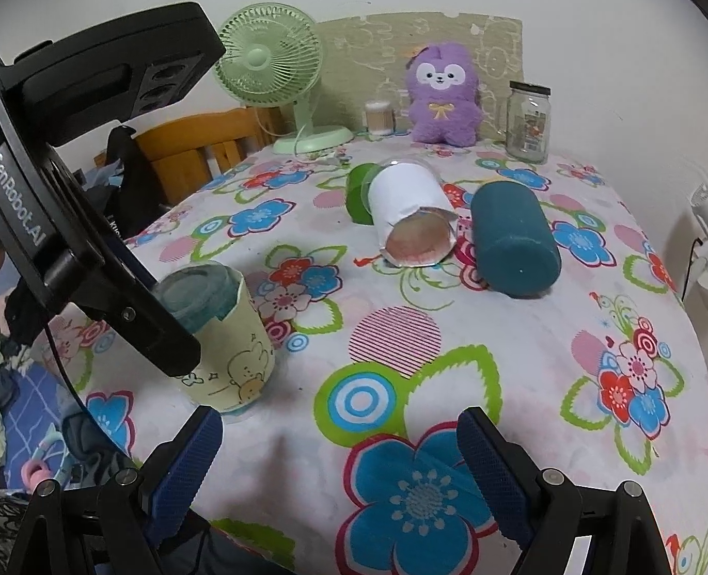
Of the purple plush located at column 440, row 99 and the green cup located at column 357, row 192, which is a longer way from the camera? the purple plush
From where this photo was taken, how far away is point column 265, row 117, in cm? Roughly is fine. 68 centimeters
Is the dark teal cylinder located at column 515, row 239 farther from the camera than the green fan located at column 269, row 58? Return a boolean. false
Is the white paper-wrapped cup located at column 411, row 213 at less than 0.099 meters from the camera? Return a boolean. false
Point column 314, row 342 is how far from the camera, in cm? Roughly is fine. 21 centimeters
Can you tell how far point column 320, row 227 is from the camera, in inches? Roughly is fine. 13 inches
